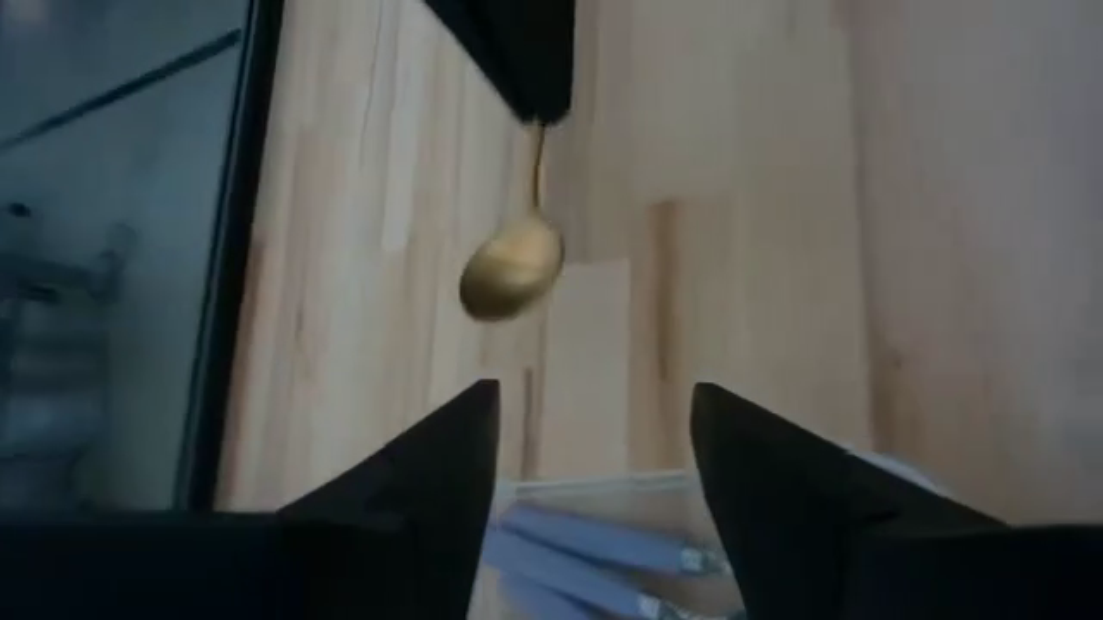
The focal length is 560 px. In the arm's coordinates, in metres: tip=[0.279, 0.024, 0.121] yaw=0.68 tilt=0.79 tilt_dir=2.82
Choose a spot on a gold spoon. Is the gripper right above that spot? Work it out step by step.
Gold spoon: pixel (514, 266)
Going straight down, the gripper lands at: (744, 447)
Gap right in the picture ≈ -0.045 m
Gap up in the picture ≈ 0.052 m
Picture right, in the arm's axes = (cos(yaw), sin(yaw)) = (cos(0.68), sin(0.68)) = (0.778, 0.629)
Picture up, in the arm's axes = (-sin(yaw), cos(yaw)) = (-0.629, 0.778)
Move = gap right × picture right + gap up × picture up = -0.045 × (0.778, 0.629) + 0.052 × (-0.629, 0.778) = (-0.068, 0.012) m
New position = tip + move = (0.279, 0.024) + (-0.068, 0.012) = (0.211, 0.036) m
Length of the move = √((-0.068)² + 0.012²) = 0.069 m
Lined up (within 0.02 m)? 0.069 ≥ 0.02, so no
